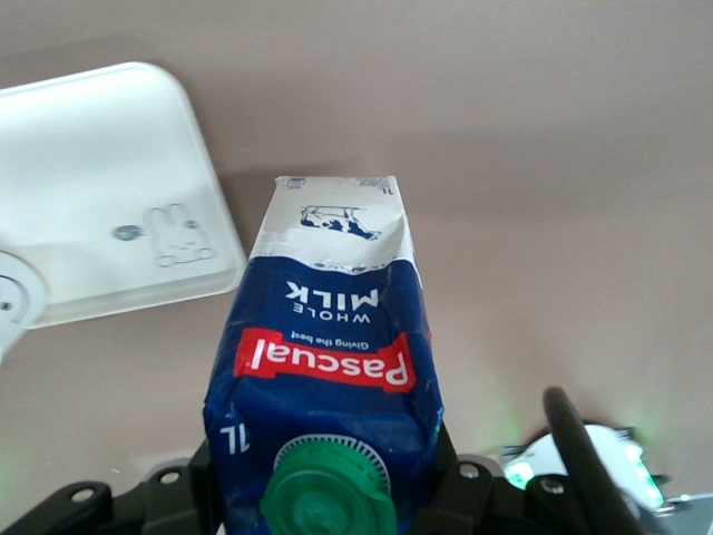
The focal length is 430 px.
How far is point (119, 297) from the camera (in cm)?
45.1
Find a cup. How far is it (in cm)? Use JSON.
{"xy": [12, 302], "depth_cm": 39.1}
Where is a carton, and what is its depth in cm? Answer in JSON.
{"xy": [329, 347], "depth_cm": 13.6}
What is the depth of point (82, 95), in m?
0.351
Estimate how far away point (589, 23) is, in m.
0.346
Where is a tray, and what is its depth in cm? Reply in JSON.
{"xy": [101, 190], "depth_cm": 39.3}
